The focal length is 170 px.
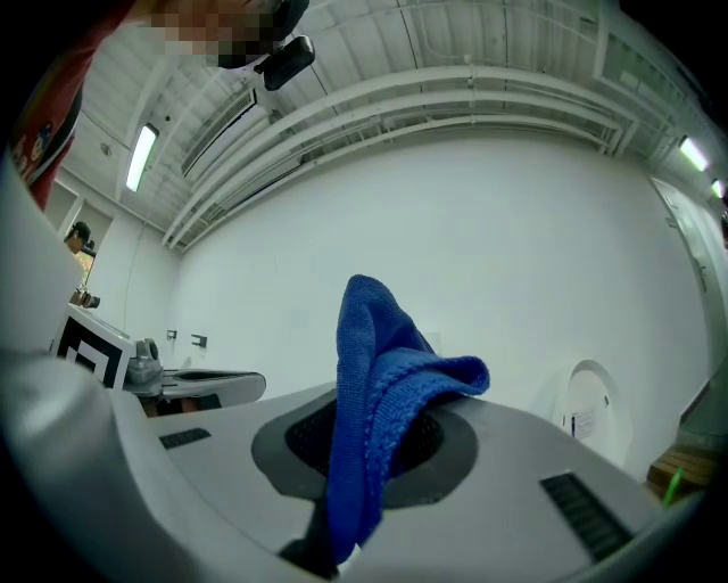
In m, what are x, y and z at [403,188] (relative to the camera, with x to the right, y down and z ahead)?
(0.228, -0.688, 1.009)

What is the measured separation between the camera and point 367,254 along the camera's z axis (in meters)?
0.913

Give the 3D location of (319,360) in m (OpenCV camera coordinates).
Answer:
(-0.241, 0.327, 0.794)

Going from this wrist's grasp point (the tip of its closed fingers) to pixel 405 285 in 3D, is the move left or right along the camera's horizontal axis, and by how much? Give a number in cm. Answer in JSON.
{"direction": "right", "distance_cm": 18.0}

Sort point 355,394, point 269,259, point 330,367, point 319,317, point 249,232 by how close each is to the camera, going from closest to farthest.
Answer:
point 355,394
point 330,367
point 319,317
point 269,259
point 249,232

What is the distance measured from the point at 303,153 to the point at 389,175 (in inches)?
37.43

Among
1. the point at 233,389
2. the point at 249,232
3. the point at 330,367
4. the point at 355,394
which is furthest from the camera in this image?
the point at 249,232

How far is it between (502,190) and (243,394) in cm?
132.4

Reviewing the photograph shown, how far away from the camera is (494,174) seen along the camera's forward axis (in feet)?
2.705

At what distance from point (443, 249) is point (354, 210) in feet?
2.110

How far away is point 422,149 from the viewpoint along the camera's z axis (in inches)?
43.39

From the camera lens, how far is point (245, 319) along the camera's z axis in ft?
3.532

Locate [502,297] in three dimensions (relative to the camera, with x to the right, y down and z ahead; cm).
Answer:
(56.7, 1.7, 62.2)

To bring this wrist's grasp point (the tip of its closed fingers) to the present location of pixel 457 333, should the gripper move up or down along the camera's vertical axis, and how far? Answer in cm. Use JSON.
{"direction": "down", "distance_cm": 10.6}

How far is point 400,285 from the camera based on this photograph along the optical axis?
2.601 ft

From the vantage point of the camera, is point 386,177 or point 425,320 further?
point 386,177

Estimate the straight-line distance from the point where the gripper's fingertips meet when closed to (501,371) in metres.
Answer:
0.718

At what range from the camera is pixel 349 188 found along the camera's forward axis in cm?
118.4

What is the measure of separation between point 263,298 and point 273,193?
53.06 inches

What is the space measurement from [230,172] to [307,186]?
99.2 centimetres

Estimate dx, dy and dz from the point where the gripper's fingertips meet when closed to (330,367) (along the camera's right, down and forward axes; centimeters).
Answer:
(-17.1, 29.3, 65.7)

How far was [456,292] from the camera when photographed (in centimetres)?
69.8

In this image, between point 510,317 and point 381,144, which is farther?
point 381,144

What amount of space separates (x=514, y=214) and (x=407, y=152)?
0.967m

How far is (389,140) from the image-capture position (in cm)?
124.3

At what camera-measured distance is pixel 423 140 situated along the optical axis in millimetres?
1144

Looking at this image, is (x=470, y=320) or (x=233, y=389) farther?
(x=470, y=320)
